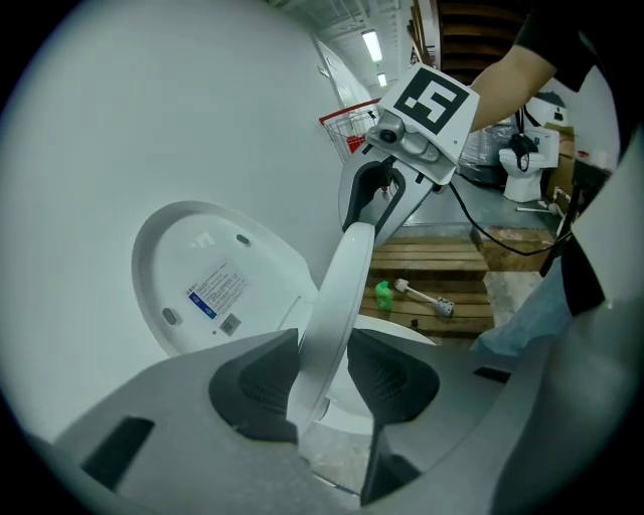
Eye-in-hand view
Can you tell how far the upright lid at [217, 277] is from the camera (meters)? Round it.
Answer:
I'd say 0.34 metres.
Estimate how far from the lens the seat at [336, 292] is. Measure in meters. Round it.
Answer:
Around 0.10 metres.
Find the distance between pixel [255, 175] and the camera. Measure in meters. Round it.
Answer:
Close to 0.50 metres.
